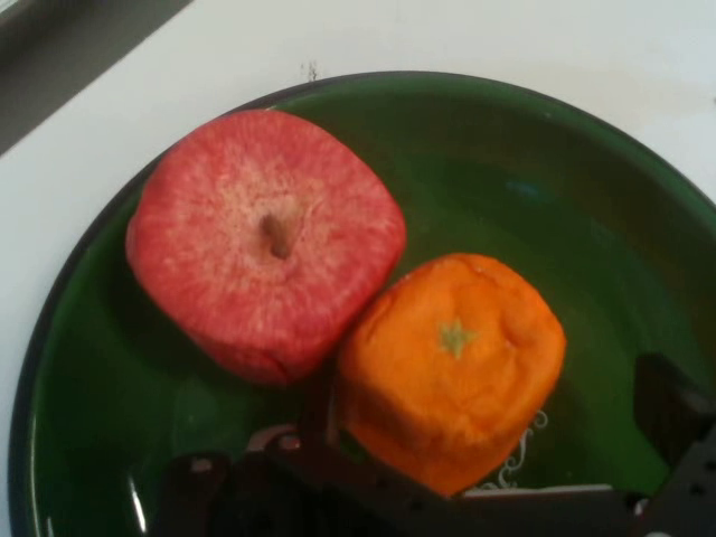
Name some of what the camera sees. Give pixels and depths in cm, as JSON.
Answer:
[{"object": "soft-looking orange", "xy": [452, 363], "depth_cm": 16.8}, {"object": "red apple", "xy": [267, 258], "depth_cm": 17.0}]

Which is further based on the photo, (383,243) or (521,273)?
(521,273)

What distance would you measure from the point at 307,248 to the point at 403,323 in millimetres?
31

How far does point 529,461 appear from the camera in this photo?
8.14 inches

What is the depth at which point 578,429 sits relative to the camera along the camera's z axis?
0.212 meters

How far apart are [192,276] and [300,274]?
0.026m

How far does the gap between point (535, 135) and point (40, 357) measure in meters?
0.165

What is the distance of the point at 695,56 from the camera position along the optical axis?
28.2 cm

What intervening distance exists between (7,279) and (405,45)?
16.9cm

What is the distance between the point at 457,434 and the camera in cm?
16.5

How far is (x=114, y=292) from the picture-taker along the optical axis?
0.197m

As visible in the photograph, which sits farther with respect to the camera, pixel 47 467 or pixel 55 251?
pixel 55 251

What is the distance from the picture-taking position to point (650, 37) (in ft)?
0.933

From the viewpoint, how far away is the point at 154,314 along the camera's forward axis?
0.208m

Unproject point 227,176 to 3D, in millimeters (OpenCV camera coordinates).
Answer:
(-34, -24, 176)

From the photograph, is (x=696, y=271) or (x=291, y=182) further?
(x=696, y=271)

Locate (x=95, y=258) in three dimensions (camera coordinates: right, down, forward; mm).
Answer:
(-74, -2, 191)

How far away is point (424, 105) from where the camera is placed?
22.8cm
